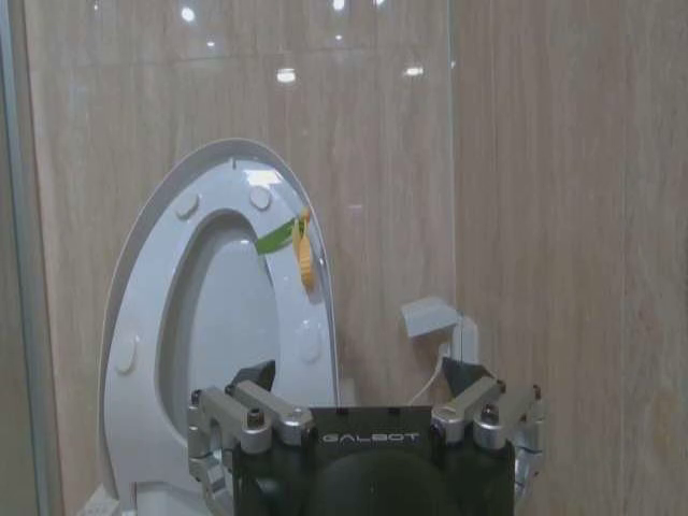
How far away does the lid at (221,312) sit from the point where this was shot?
0.623 m
How far apart are the spot at pixel (407,197) and the spot at pixel (586,101) in real space, point to point?
0.484 m
Could you estimate how far the spot at pixel (640,118) is from the camera?
0.346 m
